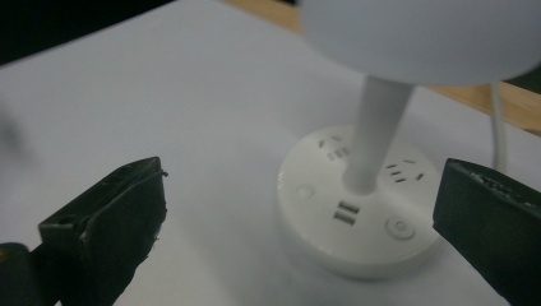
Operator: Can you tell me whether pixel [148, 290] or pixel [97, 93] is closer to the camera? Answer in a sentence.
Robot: Pixel [148, 290] is closer.
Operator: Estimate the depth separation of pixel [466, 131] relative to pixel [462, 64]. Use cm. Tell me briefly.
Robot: 17.5 cm behind.
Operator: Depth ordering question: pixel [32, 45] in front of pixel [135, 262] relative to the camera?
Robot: no
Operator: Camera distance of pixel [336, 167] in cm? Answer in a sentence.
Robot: The depth is 20.3 cm.
